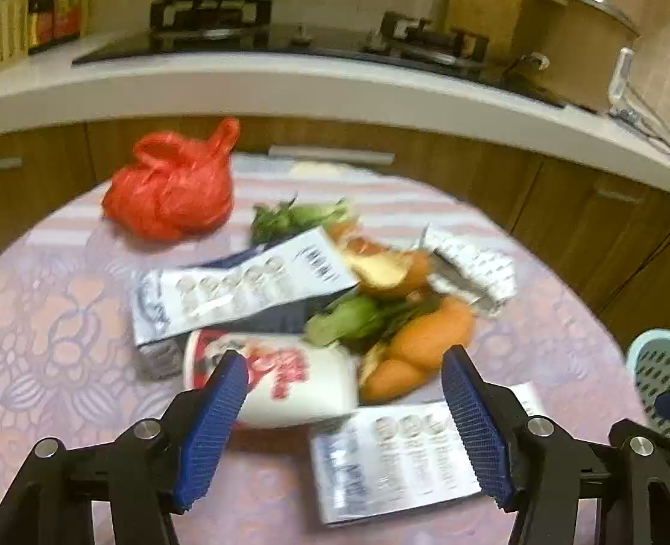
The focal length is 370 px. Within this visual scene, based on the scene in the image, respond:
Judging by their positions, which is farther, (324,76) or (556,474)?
(324,76)

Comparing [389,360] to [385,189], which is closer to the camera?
[389,360]

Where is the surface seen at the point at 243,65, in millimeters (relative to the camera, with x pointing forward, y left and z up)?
(328, 95, 210)

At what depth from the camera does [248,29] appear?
0.502 m

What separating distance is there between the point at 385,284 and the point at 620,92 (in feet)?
2.317

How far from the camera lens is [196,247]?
0.277 meters

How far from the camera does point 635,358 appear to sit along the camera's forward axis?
0.319 metres

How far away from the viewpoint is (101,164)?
0.373 m

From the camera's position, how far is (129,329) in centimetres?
21.4

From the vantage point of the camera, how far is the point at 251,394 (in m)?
0.145

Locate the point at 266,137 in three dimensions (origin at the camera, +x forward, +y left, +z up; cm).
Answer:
(38.3, 7.6, 14.7)

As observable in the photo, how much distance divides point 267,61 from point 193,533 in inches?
16.31

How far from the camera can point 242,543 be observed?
140 mm

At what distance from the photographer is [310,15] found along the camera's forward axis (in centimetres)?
73.6

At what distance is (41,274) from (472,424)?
305 mm

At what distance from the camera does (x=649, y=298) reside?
0.609 meters

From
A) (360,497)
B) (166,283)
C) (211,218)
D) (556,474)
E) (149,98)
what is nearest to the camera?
(556,474)

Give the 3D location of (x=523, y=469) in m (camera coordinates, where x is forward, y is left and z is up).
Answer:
(0.065, -0.040, -0.043)

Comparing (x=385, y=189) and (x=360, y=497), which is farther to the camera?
(x=385, y=189)

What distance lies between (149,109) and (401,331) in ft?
1.078

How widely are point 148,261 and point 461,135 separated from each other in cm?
35.4

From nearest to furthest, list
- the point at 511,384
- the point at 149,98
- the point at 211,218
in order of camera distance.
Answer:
1. the point at 511,384
2. the point at 211,218
3. the point at 149,98

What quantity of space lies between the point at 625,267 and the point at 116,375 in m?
0.889
